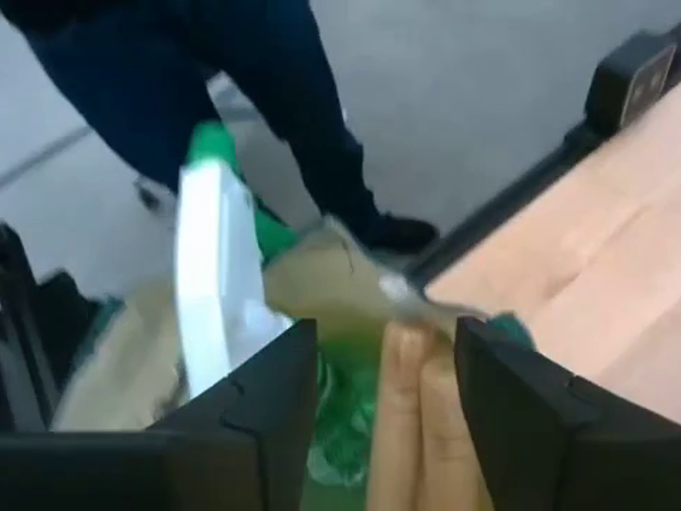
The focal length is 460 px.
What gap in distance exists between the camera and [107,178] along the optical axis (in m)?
1.726

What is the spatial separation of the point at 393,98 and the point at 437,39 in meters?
0.361

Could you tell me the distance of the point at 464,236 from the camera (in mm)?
312

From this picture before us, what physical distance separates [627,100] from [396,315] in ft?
0.870

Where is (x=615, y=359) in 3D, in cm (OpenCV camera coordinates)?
(15.1, 5.7, 24.9)

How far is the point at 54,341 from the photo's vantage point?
12.66 inches

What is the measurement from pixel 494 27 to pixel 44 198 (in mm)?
1835

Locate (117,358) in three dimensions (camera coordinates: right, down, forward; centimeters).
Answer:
(-7.7, 3.5, 15.8)

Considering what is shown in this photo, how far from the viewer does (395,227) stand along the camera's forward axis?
4.287 ft

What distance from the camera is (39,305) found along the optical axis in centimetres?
34.2

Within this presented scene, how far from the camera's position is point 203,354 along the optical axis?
0.407 feet

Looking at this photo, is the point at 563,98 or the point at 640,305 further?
the point at 563,98

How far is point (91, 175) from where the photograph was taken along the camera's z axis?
175.5 cm

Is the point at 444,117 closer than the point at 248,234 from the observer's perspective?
No

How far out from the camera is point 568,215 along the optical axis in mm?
303

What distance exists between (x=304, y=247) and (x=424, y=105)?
156.6cm

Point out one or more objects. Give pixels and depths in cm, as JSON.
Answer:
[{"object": "wooden tool handle", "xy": [407, 412], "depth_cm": 13.6}]

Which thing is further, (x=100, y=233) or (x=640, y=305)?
(x=100, y=233)
